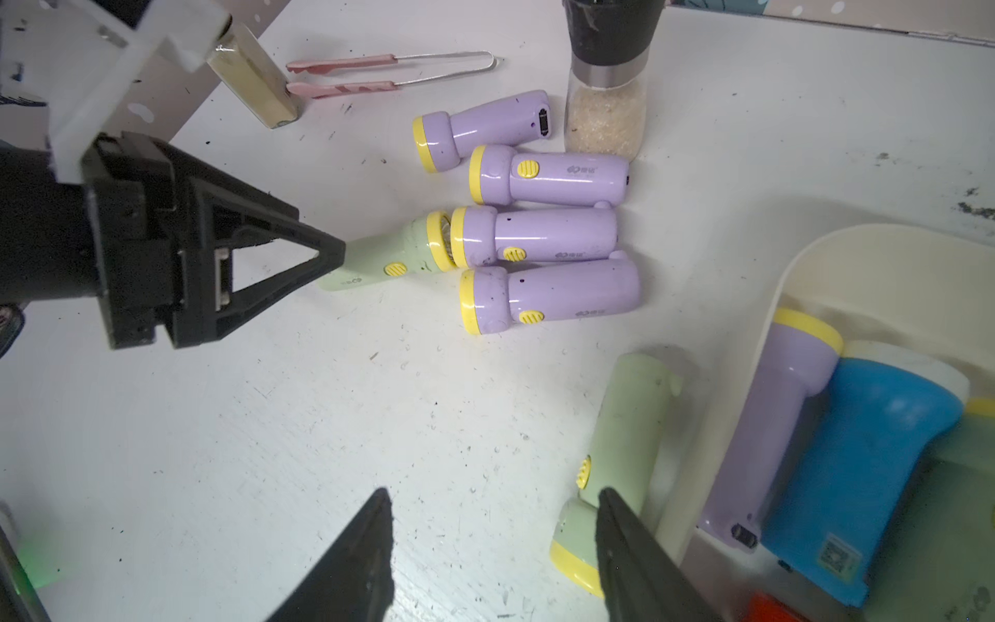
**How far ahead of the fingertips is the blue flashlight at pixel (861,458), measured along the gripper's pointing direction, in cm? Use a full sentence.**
The approach-axis offset between the TCP and the blue flashlight at pixel (861,458) is 6.1 centimetres.

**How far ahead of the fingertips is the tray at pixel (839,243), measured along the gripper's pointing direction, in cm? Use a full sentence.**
The approach-axis offset between the TCP and the tray at pixel (839,243) is 11.1 centimetres.

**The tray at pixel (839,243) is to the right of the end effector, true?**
yes

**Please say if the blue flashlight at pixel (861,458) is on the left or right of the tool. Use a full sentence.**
In this image, the blue flashlight at pixel (861,458) sits on the gripper's right.

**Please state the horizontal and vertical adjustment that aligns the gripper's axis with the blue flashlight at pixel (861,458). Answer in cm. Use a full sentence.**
The sideways and vertical offset from the gripper's axis to the blue flashlight at pixel (861,458) is 17.9 centimetres right and 5.1 centimetres down.

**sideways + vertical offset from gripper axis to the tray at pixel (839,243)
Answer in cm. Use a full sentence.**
In the tool frame, pointing the fingers straight at the tray at pixel (839,243) calls for a shift of 17.5 centimetres right and 3.6 centimetres up.

